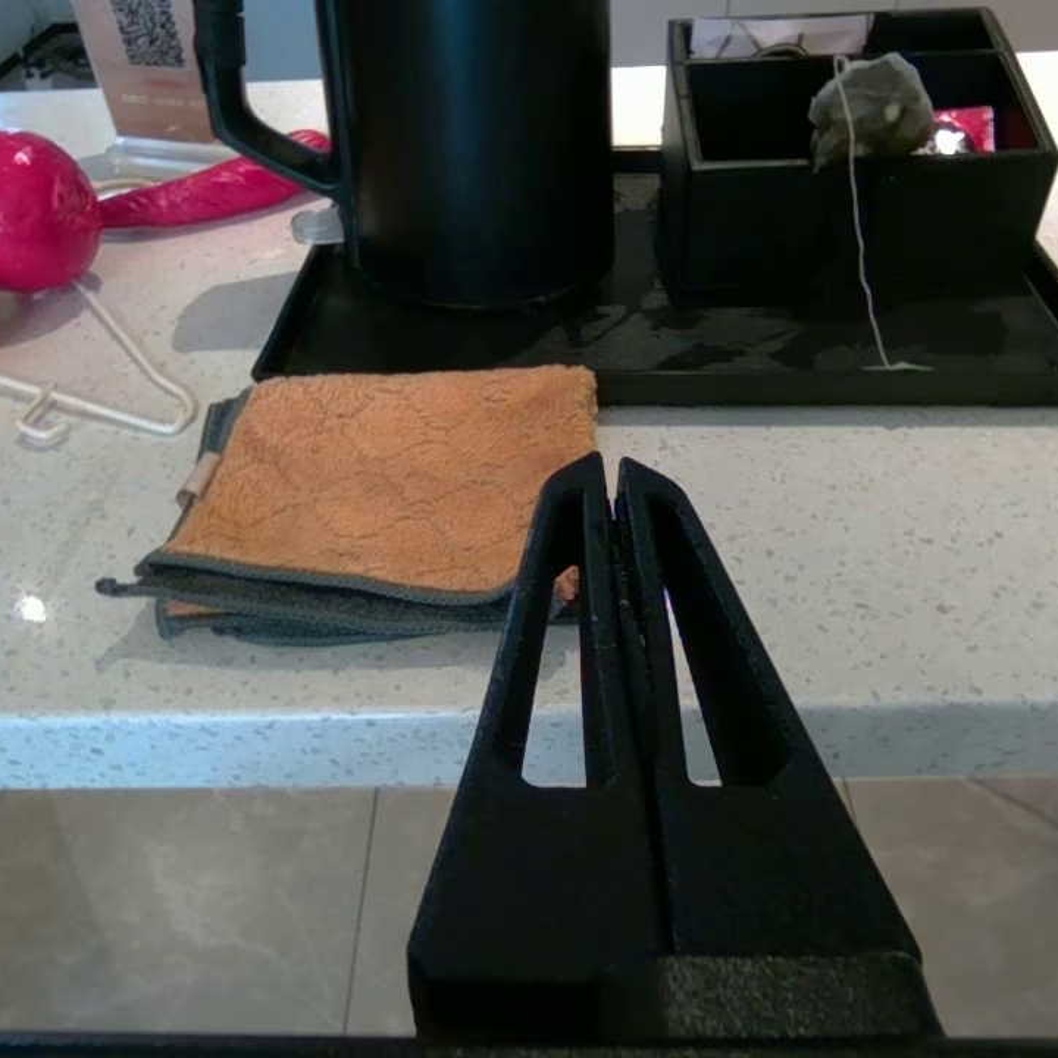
In a top-bottom mirrored copy of this photo, which side shows the handle, left or right?
left
If you covered the right half of this photo with your hand, would most of the handle still be visible?
yes
